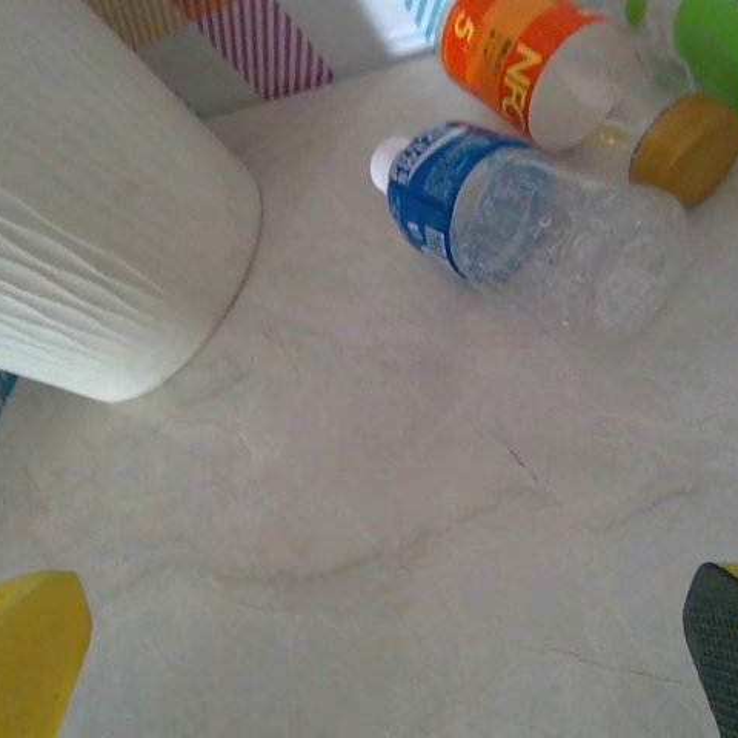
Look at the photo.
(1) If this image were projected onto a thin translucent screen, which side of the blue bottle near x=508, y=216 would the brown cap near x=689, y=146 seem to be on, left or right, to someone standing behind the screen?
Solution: Left
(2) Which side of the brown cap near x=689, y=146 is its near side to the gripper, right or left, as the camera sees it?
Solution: Left
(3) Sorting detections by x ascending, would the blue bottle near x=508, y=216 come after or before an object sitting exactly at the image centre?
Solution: After
